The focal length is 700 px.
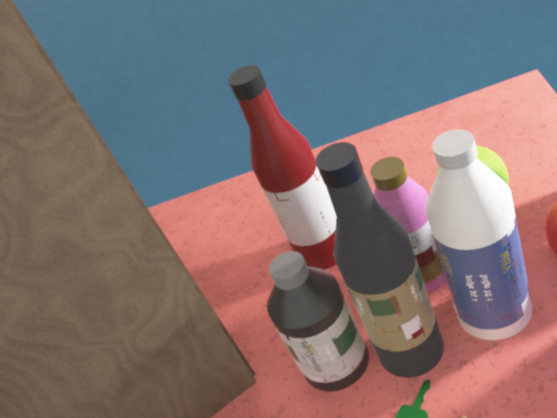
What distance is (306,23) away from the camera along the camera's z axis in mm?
2574

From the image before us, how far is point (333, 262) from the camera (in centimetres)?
73.2

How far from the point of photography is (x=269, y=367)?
2.192ft

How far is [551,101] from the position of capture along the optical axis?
2.632 ft

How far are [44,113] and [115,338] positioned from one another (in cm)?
19.6

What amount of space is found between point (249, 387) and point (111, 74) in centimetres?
240.3

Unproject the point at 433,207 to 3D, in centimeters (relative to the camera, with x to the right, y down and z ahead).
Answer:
(11.9, -0.1, 53.3)

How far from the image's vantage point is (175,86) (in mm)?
2580

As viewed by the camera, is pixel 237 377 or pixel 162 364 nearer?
pixel 162 364

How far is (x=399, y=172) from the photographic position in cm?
58.8

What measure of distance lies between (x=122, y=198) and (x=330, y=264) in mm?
290

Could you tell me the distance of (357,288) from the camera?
53.8 centimetres

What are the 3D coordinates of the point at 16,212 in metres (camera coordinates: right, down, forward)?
(-0.175, 0.002, 0.468)

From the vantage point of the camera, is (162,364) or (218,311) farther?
(218,311)

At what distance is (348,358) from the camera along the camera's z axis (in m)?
0.603

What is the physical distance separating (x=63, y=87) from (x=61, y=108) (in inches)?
0.57

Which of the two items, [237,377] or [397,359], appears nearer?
[397,359]

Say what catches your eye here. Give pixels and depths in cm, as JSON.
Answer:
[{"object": "bottle", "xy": [316, 323], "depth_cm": 56.3}]
